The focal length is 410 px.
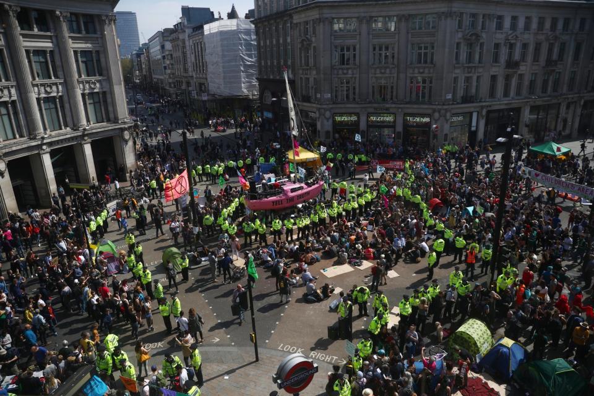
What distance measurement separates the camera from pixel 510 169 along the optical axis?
3412 centimetres

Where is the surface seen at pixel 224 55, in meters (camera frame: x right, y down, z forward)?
(-12.10, -23.83, 69.19)

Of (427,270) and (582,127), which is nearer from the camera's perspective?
(427,270)

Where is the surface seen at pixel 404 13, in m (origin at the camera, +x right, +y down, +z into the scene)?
(10.70, -18.35, 41.09)

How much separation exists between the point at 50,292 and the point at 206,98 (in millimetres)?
63471

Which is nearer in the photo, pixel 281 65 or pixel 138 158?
pixel 138 158

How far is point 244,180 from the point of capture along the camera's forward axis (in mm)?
26344

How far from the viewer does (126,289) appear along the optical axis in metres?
17.7

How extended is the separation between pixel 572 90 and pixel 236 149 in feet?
138

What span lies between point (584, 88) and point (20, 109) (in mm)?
60793

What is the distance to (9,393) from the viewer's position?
11.7 meters

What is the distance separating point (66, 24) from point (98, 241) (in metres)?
19.3

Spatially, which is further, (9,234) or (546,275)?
(9,234)

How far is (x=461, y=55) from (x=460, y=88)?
3146mm

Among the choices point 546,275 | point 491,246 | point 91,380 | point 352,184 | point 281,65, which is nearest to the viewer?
point 91,380

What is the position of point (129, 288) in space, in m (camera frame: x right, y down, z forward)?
(-7.97, 4.27, 19.55)

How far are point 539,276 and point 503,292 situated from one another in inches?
142

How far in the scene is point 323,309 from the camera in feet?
58.4

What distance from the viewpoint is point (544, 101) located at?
49.2 m

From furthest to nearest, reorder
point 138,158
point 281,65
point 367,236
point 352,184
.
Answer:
1. point 281,65
2. point 138,158
3. point 352,184
4. point 367,236

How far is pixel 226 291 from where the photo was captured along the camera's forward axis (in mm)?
19547

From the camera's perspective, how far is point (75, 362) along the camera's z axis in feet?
43.7

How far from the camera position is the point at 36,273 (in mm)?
19250
